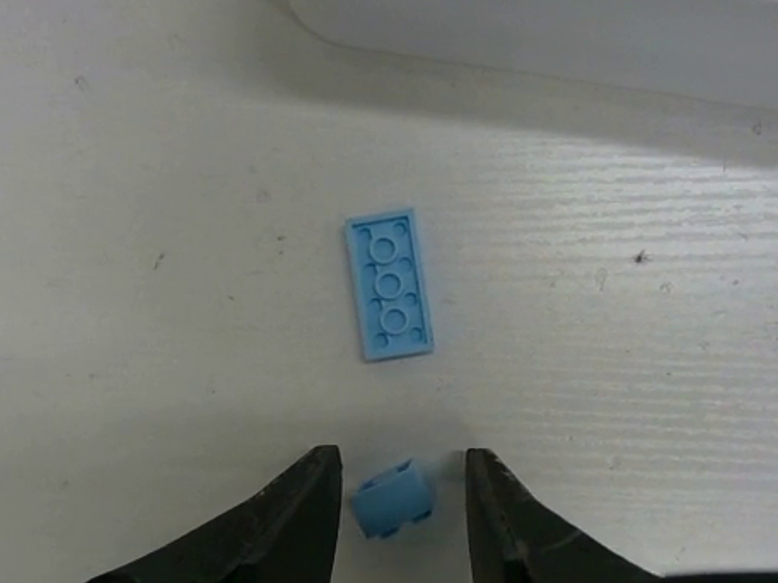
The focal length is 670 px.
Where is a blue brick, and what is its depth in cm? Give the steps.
Location: (386, 253)
Opposite edges: (379, 216), (400, 357)
Size in the image = sqrt((400 - 379)**2 + (357 - 216)**2) = 143 px
Actual size ~ 3.2 cm
Depth = focal length * actual size / size in the image = 670 * 3.2 / 143 = 15.0 cm
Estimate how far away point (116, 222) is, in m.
0.153
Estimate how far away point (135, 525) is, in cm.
15.7
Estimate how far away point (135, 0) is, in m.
0.150
